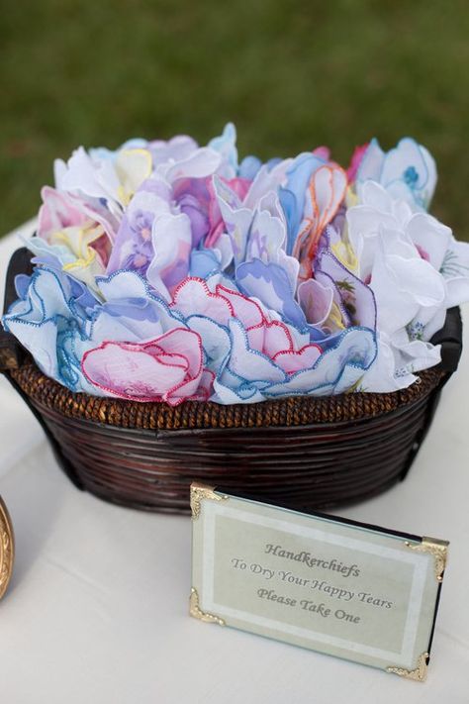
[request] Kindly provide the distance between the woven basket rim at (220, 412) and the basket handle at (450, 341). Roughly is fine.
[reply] about 7 in
